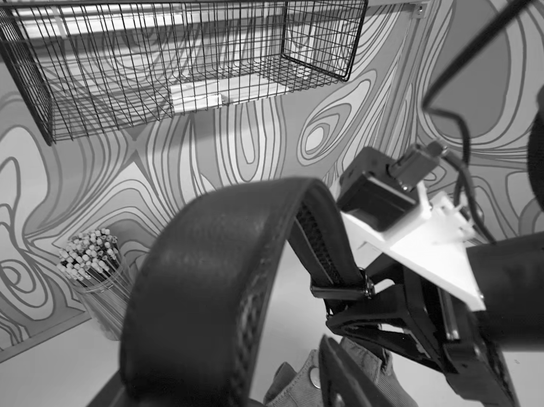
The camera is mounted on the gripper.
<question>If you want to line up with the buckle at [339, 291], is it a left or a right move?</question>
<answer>right</answer>
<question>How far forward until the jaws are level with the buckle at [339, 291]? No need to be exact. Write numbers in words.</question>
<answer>seven centimetres</answer>
